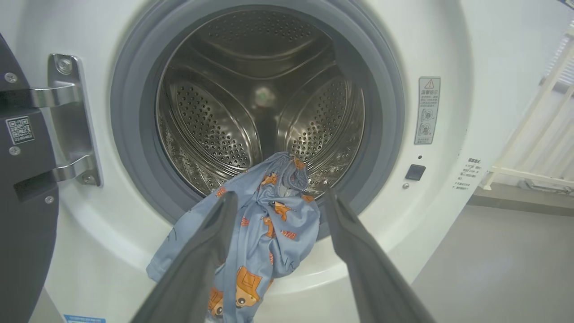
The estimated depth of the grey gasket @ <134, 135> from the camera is 23.0 cm.
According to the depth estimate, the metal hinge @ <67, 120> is 20.6 cm from the camera.
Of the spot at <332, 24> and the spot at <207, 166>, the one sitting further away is the spot at <207, 166>.
